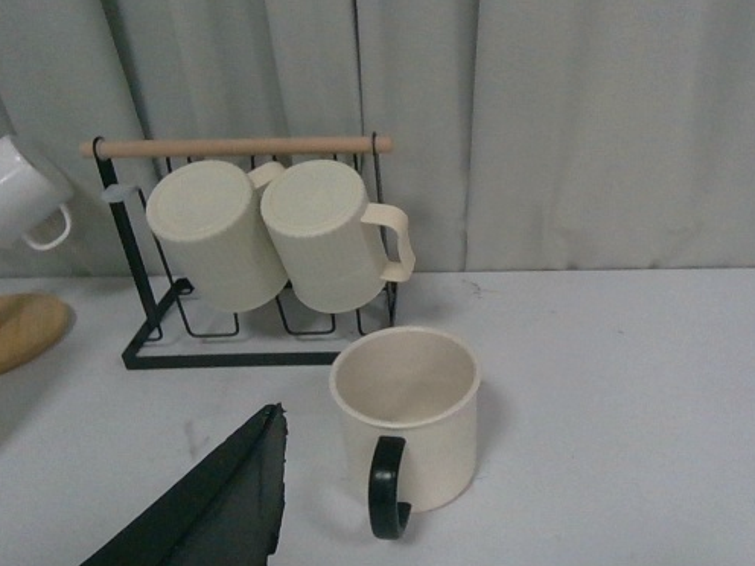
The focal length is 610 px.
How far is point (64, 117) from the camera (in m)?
0.52
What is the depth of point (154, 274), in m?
0.61
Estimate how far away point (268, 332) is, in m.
0.54
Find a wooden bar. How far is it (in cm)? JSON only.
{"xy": [239, 145], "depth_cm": 48.0}
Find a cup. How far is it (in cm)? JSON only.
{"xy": [404, 408], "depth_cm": 45.4}
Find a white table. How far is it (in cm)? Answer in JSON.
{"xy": [658, 343], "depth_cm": 54.0}
